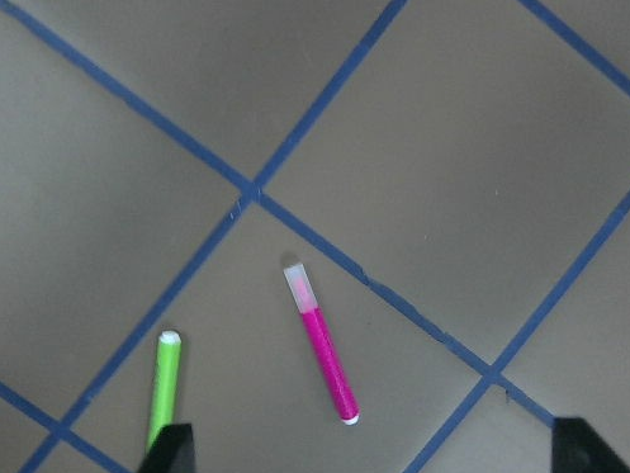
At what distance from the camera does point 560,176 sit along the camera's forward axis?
0.446 m

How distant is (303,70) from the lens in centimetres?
43.0

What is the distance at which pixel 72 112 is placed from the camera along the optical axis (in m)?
0.431

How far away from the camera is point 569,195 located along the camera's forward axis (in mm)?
448

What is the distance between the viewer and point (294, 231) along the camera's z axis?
0.447 m

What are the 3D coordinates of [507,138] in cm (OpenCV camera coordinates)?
(14.7, -7.4, 44.1)

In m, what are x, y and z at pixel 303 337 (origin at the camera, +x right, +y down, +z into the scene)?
(-0.009, 0.079, 0.459)

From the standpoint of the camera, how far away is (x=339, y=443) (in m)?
0.472

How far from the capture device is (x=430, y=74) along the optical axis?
0.433m

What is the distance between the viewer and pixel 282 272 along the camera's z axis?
45.1cm

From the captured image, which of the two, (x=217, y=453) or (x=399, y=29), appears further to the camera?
(x=217, y=453)

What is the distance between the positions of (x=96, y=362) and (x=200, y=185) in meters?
0.158

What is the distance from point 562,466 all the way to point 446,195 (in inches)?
12.64

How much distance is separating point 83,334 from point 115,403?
2.38 inches

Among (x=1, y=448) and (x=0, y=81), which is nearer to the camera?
(x=0, y=81)

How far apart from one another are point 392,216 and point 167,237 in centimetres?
17.1

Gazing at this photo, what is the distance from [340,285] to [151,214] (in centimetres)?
15.3

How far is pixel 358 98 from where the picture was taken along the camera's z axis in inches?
17.10

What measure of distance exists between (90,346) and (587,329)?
0.389 metres

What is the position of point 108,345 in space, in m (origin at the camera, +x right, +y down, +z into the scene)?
(-0.158, 0.083, 0.456)
